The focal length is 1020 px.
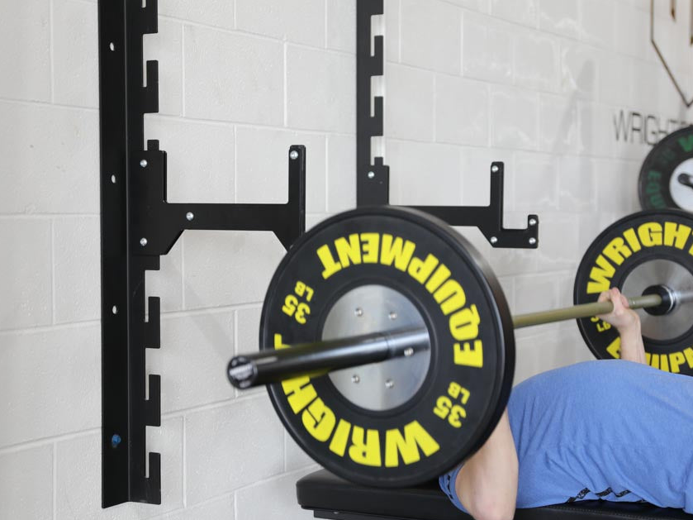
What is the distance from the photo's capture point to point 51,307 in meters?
1.51

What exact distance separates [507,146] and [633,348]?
78cm

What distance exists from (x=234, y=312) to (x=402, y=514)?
0.47 metres

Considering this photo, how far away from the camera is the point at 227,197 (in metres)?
1.83

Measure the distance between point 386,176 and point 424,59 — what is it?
1.33 feet

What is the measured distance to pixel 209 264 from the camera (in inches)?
70.8

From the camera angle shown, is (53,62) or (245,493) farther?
(245,493)

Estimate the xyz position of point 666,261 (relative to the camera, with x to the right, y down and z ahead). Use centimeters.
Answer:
(70, 0, 223)

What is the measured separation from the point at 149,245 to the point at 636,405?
0.83 m

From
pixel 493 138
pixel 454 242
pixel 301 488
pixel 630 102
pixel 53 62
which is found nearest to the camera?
pixel 454 242

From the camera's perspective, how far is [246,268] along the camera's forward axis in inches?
74.2

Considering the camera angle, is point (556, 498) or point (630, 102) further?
point (630, 102)

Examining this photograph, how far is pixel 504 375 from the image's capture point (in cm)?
102

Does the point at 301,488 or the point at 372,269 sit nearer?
the point at 372,269

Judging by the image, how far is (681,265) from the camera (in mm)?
2212

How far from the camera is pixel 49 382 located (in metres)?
1.51

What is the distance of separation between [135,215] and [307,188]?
50cm

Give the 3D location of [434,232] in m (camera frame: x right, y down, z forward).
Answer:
(0.09, -0.03, 1.06)

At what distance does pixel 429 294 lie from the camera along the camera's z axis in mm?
1080

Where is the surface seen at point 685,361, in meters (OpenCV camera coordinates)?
(0.73, 0.22, 2.19)

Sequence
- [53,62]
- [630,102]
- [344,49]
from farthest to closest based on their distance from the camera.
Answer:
[630,102], [344,49], [53,62]

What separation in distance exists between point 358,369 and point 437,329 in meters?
0.10

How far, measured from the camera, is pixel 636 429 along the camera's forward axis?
1655mm
